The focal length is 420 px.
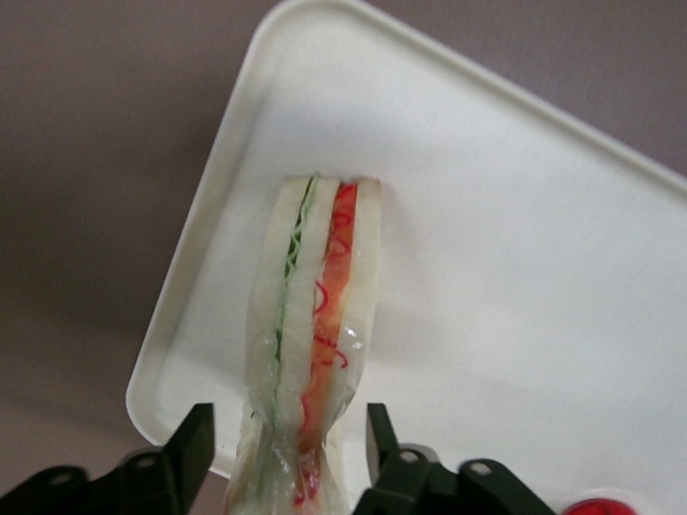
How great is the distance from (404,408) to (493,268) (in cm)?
9.6

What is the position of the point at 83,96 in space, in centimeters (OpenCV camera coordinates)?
(-13.1, -8.3, 20.5)

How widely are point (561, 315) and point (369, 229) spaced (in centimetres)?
11.6

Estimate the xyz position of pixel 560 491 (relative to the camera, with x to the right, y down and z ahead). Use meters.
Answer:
(0.129, 0.138, 0.249)

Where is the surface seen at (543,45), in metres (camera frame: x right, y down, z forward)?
(0.086, -0.094, 0.179)

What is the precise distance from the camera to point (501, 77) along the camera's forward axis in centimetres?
18.5

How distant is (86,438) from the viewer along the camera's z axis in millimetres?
274

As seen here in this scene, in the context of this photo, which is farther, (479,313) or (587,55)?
(479,313)

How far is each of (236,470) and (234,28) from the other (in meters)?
0.19

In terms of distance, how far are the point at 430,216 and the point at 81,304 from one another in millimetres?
206

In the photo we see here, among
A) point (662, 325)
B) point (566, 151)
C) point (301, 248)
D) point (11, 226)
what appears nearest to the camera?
point (301, 248)

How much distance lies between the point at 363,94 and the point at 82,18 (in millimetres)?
137

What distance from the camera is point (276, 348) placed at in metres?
0.16

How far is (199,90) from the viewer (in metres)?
0.20

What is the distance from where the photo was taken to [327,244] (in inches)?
6.59

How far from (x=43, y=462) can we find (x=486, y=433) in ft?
0.97

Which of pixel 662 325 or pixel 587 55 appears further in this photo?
pixel 662 325

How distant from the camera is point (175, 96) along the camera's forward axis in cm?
20.1

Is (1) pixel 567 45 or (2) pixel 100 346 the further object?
(2) pixel 100 346

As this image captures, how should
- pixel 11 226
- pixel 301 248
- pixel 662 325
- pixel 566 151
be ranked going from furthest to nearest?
1. pixel 11 226
2. pixel 662 325
3. pixel 566 151
4. pixel 301 248

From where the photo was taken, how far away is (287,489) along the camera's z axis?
0.14 metres

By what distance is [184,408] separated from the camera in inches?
10.00

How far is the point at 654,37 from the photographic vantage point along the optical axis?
0.17 metres
